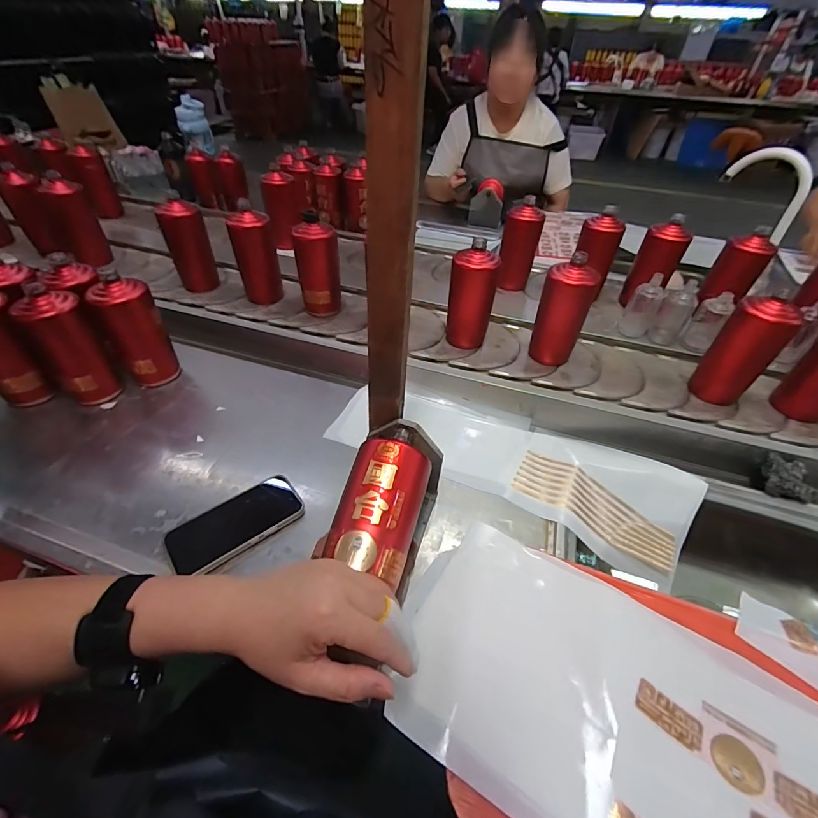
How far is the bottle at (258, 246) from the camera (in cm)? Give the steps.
Edge pixels: (241, 199), (269, 306)
Real size across the view ≈ 22.8 cm
Size in the image = sqrt((269 - 241)^2 + (306 - 199)^2) = 111 px
Focal length ≈ 390 px
Distance from the camera = focal length * real size / size in the image = 390 * 22.8 / 111 = 80.1 cm
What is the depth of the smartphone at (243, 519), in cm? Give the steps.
Edge pixels: (170, 562), (298, 494)
Real size across the view ≈ 18.0 cm
Size in the image = sqrt((298 - 170)^2 + (562 - 494)^2) = 145 px
Distance from the camera = focal length * real size / size in the image = 390 * 18.0 / 145 = 48.4 cm
